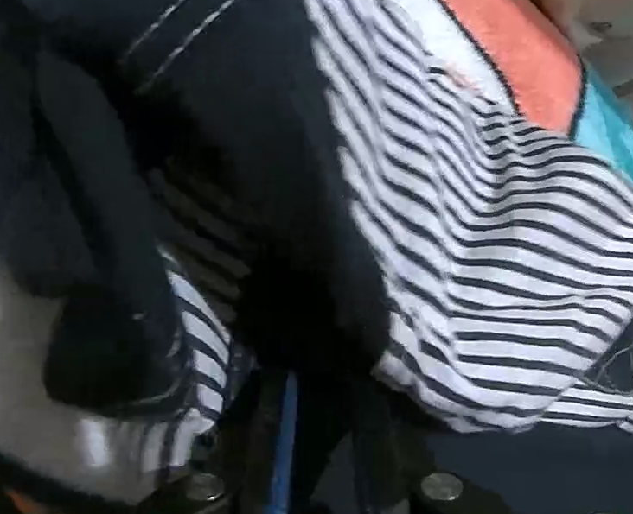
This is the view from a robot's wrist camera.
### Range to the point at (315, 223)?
100 mm

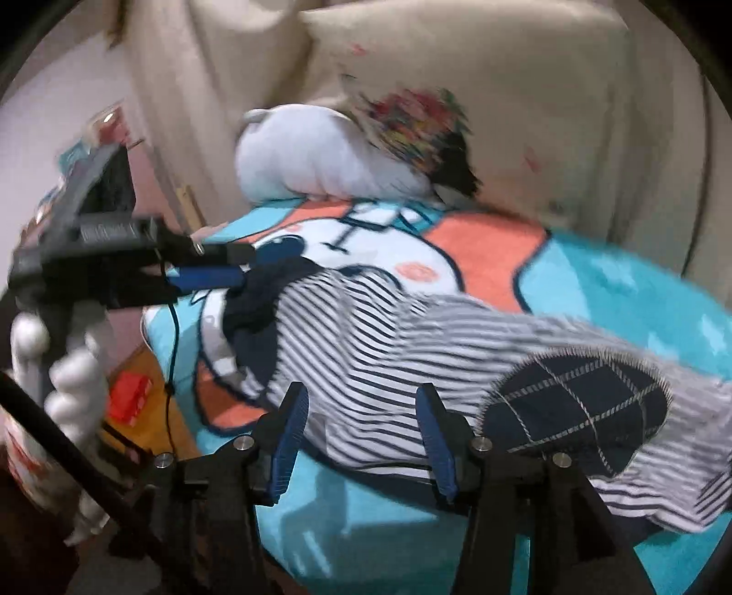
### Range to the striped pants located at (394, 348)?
182 mm

